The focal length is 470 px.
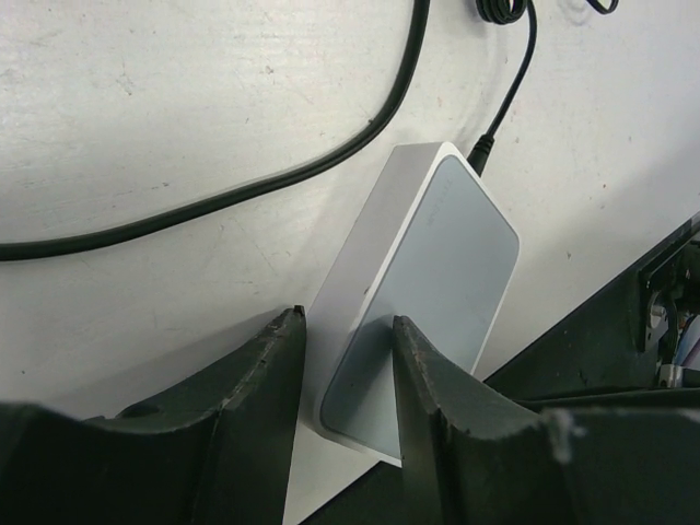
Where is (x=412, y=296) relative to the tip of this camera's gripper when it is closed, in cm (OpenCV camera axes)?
(2.2, -0.7, 0.7)

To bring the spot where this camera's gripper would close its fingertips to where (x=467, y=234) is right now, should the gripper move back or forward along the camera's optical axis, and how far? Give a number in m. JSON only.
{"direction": "forward", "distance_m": 0.020}

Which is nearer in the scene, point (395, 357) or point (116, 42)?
point (116, 42)

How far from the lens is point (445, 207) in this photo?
0.16 m

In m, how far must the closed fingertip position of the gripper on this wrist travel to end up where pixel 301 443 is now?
0.05

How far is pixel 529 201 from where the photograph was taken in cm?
23.8

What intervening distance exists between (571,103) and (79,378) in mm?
259

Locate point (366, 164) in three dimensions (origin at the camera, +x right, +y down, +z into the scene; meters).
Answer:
(0.006, -0.034, 0.164)

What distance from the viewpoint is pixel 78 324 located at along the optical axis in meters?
0.11

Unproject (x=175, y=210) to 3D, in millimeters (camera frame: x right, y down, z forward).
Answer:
(-45, -13, 123)

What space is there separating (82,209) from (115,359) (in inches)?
1.48

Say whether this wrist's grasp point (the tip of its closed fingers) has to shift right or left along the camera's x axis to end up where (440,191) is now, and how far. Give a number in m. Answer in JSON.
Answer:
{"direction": "right", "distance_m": 0.031}

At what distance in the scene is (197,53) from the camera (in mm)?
123

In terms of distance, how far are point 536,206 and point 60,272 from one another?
0.21 metres

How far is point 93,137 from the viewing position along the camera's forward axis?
110mm

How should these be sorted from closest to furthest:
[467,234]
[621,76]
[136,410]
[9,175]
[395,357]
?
[136,410]
[9,175]
[395,357]
[467,234]
[621,76]

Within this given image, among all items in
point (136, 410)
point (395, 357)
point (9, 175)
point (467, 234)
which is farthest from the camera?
point (467, 234)

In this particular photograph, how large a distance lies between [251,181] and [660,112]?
0.34 meters

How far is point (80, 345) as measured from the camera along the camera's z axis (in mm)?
114

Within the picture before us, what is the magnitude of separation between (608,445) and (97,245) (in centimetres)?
11.1

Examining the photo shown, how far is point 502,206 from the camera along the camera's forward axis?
0.22m

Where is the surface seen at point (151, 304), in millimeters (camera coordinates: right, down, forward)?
(-51, 11, 123)

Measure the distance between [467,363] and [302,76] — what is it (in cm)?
11.8

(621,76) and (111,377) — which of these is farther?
(621,76)

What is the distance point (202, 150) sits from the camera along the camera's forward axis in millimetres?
127

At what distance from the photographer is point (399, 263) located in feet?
0.49
